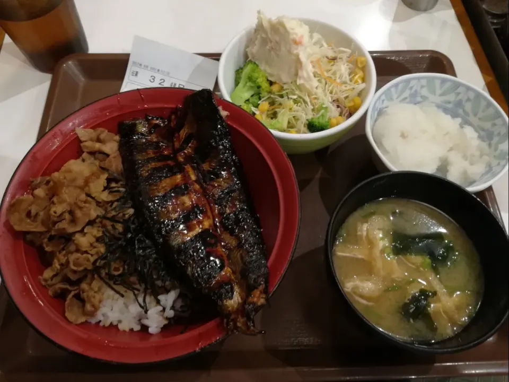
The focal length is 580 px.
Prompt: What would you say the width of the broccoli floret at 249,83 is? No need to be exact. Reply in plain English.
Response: 3cm, roughly.

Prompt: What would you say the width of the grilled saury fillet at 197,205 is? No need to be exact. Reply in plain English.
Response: 6cm, roughly.

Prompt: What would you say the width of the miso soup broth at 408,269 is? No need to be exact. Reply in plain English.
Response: 9cm, roughly.

